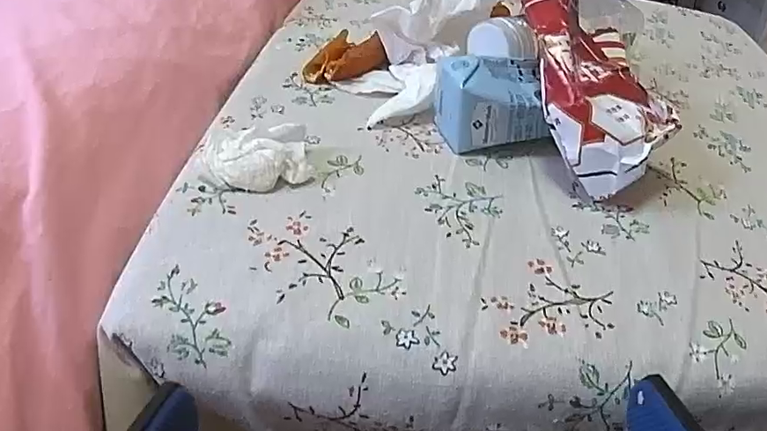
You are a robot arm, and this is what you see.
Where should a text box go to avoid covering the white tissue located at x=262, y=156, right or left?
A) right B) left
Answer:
A
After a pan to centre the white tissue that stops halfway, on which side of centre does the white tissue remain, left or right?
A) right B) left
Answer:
B
